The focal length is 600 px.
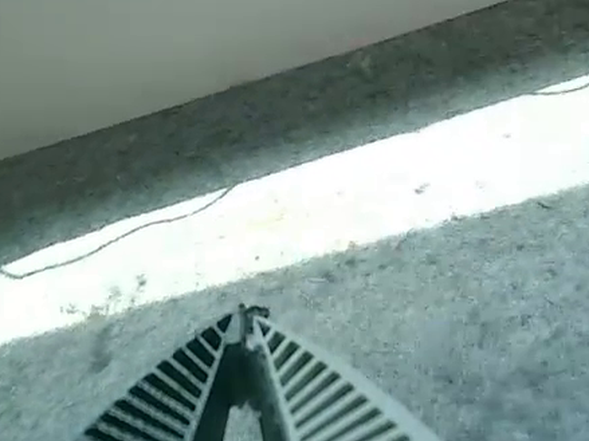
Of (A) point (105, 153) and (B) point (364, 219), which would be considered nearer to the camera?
(B) point (364, 219)

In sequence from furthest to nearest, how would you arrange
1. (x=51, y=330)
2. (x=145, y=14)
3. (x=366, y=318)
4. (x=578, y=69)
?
1. (x=145, y=14)
2. (x=578, y=69)
3. (x=51, y=330)
4. (x=366, y=318)

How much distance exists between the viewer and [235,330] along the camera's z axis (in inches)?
4.66

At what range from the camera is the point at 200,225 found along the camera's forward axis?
1.163 feet

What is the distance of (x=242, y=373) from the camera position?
0.393ft

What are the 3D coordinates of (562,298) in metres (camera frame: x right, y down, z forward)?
(0.116, 0.034, 0.264)

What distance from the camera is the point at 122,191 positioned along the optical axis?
39.9 centimetres

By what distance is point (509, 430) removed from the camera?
8.93 inches

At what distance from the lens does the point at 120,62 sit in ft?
1.445

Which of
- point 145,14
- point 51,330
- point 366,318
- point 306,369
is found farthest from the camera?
point 145,14

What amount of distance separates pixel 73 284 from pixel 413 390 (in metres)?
0.200

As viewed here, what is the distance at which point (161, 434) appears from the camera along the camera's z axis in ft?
0.293

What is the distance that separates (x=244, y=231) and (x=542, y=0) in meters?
0.296

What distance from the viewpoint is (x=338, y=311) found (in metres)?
0.285

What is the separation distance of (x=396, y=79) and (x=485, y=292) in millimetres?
198

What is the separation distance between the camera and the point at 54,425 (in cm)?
27.2

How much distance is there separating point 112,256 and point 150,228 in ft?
0.093

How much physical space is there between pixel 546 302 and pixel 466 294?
3.3cm

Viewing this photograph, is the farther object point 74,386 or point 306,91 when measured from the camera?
point 306,91

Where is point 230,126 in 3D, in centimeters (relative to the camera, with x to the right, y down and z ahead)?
(-4.6, -6.7, 42.8)

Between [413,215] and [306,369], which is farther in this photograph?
[413,215]

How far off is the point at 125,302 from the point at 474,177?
0.658ft

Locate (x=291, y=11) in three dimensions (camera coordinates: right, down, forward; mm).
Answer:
(-2, -152, 442)
